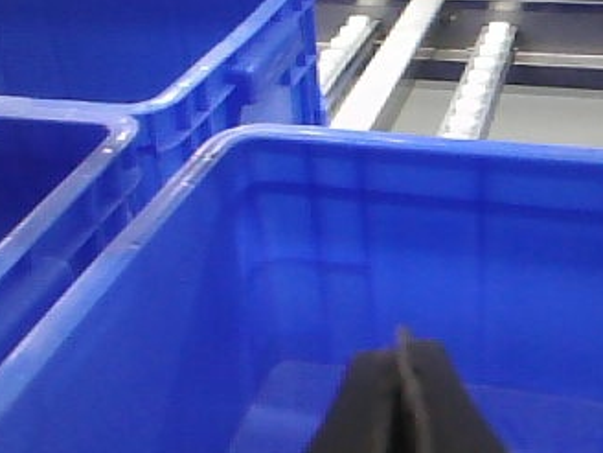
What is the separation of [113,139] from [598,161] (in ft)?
0.842

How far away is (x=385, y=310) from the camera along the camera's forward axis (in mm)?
526

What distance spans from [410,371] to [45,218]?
1.181 ft

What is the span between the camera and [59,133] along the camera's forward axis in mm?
537

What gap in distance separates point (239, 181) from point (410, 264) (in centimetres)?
10.5

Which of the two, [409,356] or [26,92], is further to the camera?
[26,92]

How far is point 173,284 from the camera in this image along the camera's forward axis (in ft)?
1.443

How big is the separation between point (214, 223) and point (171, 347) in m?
0.069

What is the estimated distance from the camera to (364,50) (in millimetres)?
1076

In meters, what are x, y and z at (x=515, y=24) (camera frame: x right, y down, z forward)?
(0.263, -0.247, 1.084)

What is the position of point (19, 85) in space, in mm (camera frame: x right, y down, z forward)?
(-286, -144, 947)

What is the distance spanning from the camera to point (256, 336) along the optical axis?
541 mm

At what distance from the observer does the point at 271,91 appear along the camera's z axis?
68.3cm

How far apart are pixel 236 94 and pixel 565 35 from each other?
0.591 m

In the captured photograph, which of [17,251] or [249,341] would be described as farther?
[249,341]

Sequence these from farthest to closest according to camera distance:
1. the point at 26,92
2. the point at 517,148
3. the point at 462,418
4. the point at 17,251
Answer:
the point at 26,92 > the point at 517,148 > the point at 17,251 > the point at 462,418

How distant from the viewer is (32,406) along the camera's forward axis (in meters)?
0.345

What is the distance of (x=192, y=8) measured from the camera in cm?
83.3

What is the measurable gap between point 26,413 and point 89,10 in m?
0.605

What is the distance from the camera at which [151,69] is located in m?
0.882

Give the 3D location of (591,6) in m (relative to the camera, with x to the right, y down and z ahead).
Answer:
(0.346, -0.263, 1.048)

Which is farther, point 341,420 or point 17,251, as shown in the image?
point 17,251

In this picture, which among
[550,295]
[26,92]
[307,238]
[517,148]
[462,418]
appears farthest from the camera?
[26,92]
